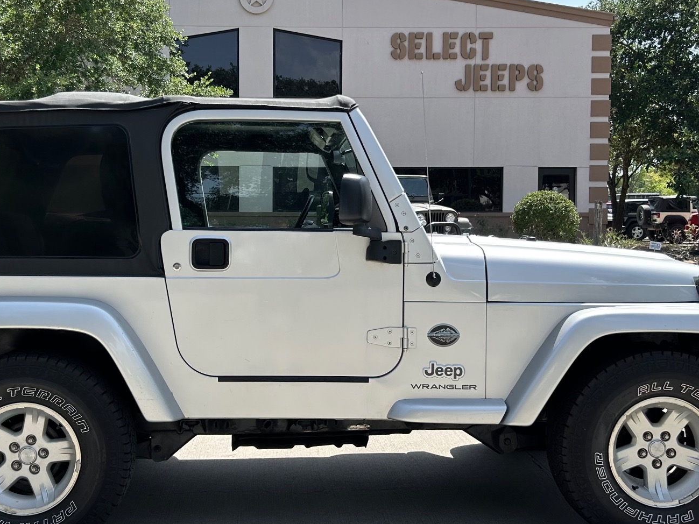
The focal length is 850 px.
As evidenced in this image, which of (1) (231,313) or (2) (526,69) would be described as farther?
(2) (526,69)

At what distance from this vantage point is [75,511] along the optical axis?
12.6 ft

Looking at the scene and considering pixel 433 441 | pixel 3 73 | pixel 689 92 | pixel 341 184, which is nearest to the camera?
pixel 341 184

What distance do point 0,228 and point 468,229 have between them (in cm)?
333

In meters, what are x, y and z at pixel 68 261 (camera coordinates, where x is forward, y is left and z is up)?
(3.90, 1.31, 0.00)

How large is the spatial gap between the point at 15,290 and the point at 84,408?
633 mm

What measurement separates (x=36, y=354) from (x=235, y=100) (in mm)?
1510

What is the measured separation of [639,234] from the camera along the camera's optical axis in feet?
104

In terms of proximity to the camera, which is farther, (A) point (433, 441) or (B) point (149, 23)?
(B) point (149, 23)

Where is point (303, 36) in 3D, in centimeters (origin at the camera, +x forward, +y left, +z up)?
(2167, 119, 578)

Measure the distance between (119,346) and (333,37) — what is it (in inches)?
743

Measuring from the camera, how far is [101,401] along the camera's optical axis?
3.84 meters

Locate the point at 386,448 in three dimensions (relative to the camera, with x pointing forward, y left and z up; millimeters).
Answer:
(5982, -257, -1302)

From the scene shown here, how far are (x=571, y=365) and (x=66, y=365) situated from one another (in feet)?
7.72

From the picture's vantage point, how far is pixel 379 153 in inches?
158

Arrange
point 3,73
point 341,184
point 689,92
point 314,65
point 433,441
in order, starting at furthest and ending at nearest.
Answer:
point 689,92, point 314,65, point 3,73, point 433,441, point 341,184

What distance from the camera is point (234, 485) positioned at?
16.7ft

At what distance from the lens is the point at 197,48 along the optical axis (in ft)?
70.5

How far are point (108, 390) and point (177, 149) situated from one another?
1172mm

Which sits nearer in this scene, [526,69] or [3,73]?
[3,73]

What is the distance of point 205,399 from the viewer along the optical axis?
3.96 meters

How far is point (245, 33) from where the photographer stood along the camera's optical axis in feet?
70.0

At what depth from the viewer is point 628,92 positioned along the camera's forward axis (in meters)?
29.9
